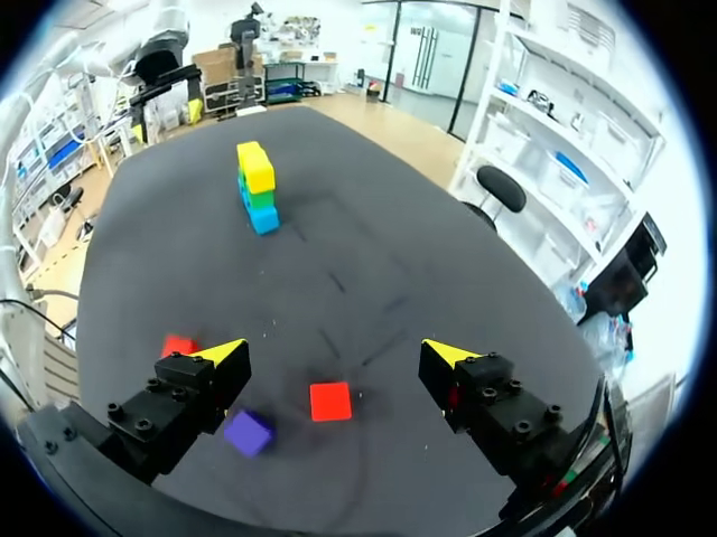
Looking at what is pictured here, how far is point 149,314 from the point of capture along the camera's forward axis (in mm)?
206

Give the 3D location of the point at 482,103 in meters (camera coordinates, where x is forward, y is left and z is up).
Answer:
(1.006, -0.833, 0.955)

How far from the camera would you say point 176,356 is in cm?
6.5

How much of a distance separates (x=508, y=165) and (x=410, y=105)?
3.198 metres

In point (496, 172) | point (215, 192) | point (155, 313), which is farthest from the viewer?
point (496, 172)

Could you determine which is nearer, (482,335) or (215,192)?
(482,335)

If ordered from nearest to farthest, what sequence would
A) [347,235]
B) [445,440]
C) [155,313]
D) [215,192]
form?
[445,440] < [155,313] < [347,235] < [215,192]

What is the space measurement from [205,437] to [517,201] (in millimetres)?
1277

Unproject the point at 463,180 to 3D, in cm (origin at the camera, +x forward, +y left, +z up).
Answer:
(144.0, -83.4, 56.6)

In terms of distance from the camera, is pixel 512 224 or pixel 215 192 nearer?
pixel 215 192

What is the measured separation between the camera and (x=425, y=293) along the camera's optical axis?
26.5 cm

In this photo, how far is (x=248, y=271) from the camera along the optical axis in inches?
10.31

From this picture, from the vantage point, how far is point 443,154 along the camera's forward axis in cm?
241.0

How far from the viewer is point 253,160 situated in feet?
0.845

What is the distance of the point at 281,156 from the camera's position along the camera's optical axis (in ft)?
1.454

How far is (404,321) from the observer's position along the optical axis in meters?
0.240

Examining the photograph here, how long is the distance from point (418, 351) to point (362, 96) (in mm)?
5071

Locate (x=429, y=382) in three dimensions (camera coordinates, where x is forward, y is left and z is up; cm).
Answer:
(9.2, -3.9, -5.5)

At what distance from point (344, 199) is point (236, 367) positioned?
0.313 meters

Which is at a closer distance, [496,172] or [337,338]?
[337,338]

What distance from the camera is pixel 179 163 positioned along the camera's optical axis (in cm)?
42.0

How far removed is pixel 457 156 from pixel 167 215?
2.998m

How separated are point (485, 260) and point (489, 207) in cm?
137.5
